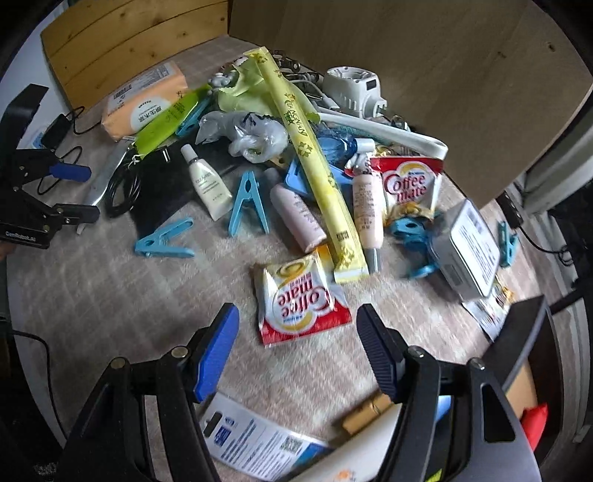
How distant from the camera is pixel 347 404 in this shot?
134mm

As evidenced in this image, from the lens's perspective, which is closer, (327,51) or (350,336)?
(350,336)

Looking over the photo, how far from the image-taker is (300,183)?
16.3 centimetres

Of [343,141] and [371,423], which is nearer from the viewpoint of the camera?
[371,423]

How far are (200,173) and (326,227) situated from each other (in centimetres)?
10.7

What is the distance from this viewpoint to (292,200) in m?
0.160

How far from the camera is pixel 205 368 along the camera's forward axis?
6.9 centimetres

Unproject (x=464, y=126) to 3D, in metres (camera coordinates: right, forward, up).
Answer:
(0.163, 0.155, 0.117)

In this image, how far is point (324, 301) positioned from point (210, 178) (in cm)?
12.8

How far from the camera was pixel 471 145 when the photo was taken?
160mm

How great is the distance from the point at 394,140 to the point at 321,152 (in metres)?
0.070

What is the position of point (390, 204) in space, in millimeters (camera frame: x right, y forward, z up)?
(76, 175, 35)

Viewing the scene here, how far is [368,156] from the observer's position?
0.173m

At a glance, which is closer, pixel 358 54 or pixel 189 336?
pixel 189 336

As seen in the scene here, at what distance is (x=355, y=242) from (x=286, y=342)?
0.084 m

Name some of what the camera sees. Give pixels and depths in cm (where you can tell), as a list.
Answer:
- cardboard wall (407, 48)
- red-and-white Coffee mate sachet (300, 297): 15.3 cm
- white adapter (352, 88): 17.7 cm
- grey tin (466, 248): 13.5 cm
- dark box (526, 355)
- long yellow packet (314, 163): 15.8 cm

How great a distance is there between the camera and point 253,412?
0.413 feet

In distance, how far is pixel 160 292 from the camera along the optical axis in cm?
15.4
